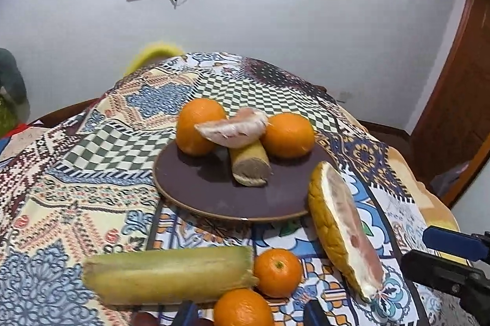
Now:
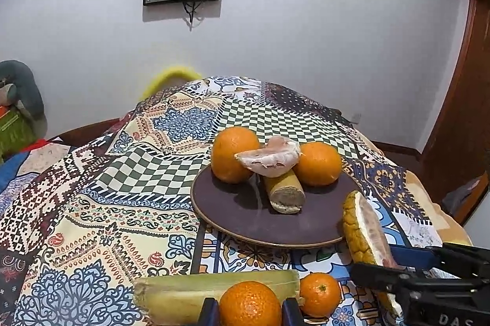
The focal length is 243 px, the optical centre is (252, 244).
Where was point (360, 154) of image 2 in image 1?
[340, 129]
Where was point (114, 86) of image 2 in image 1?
[96, 66]
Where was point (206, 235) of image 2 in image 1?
[164, 210]
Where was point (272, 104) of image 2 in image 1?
[250, 79]
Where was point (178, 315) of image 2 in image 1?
[125, 294]
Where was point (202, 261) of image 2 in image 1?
[158, 236]
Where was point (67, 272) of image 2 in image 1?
[30, 253]
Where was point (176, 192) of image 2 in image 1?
[139, 167]
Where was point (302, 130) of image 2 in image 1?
[280, 103]
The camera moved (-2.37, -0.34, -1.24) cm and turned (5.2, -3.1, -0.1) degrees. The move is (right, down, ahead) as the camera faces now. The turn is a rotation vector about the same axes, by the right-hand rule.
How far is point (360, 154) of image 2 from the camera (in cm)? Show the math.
Same point in image 1: (340, 129)
Lens distortion: too large to triangulate
Depth ≈ 40.0 cm
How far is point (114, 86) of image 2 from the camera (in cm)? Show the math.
Same point in image 1: (96, 66)
Lens distortion: too large to triangulate
Depth ≈ 98.6 cm
